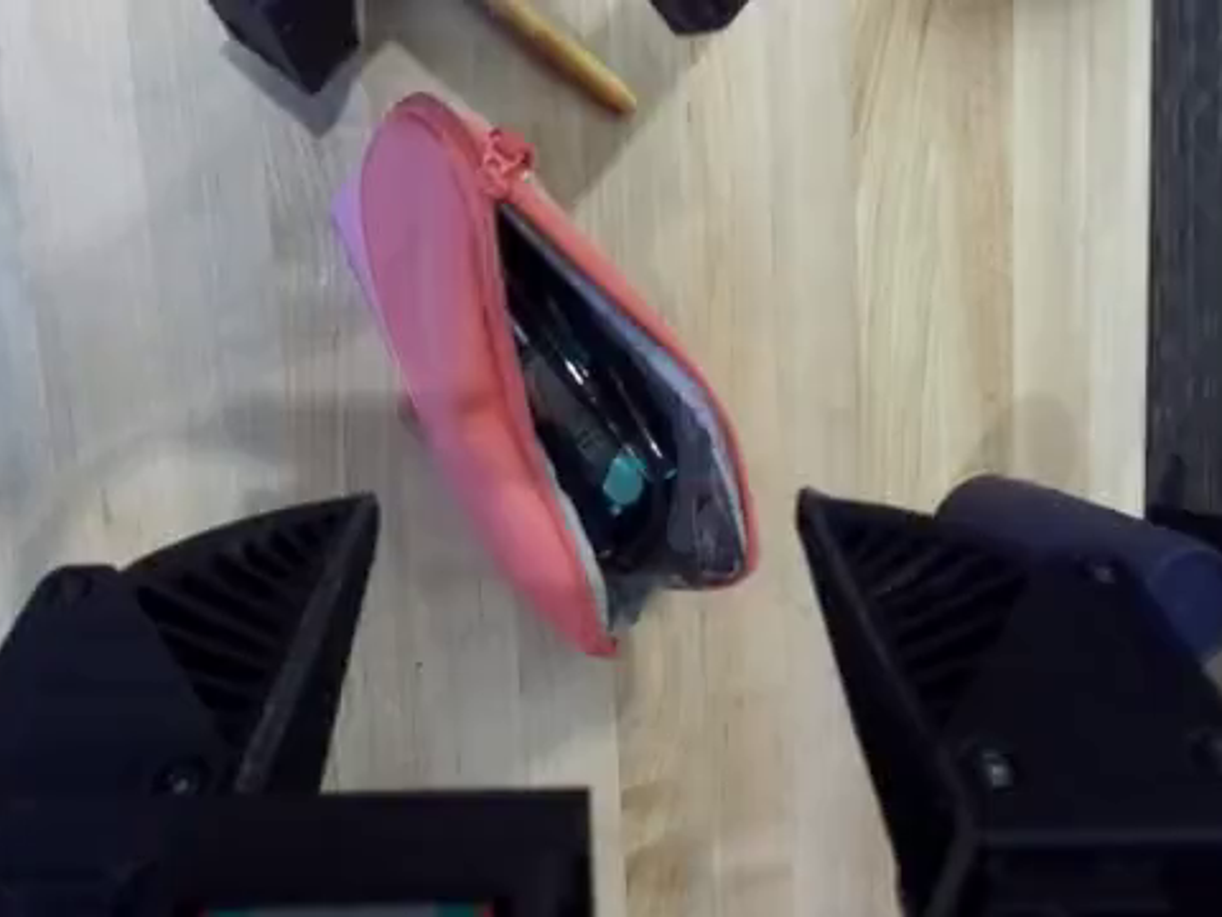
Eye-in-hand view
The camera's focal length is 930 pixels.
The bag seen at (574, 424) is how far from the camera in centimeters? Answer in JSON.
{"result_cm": 40.0}
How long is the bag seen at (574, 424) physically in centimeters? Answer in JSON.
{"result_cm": 22.0}
